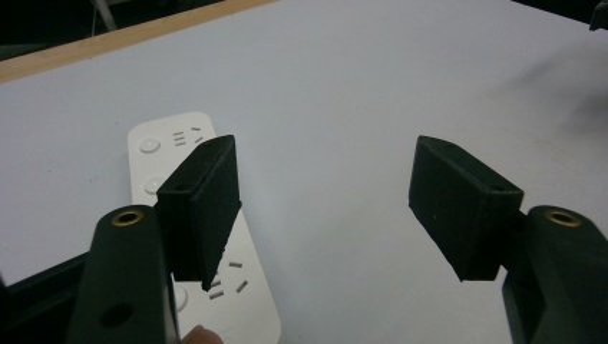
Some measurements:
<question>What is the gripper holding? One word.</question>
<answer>Nothing</answer>
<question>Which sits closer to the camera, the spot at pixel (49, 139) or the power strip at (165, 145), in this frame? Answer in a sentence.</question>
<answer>Of the two, the spot at pixel (49, 139) and the power strip at (165, 145), the one nearest the camera is the power strip at (165, 145).</answer>
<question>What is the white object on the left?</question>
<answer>It is a power strip with sockets and round buttons.</answer>
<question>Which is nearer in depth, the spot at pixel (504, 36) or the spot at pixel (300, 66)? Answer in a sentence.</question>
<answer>Checking the spot at pixel (504, 36) against the spot at pixel (300, 66), the one with less depth is the spot at pixel (300, 66).</answer>
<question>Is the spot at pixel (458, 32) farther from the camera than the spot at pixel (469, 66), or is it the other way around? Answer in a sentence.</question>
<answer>Of the spot at pixel (458, 32) and the spot at pixel (469, 66), the one sitting further away is the spot at pixel (458, 32).</answer>
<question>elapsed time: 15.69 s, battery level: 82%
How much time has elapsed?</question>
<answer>The elapsed time is 15.69 s.</answer>
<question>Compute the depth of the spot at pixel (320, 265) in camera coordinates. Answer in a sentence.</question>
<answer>The range from the camera to the spot at pixel (320, 265) is 21.8 cm.</answer>
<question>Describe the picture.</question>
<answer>Two black gripper fingers are open above a pale tabletop, with a white power strip lying on the left.</answer>
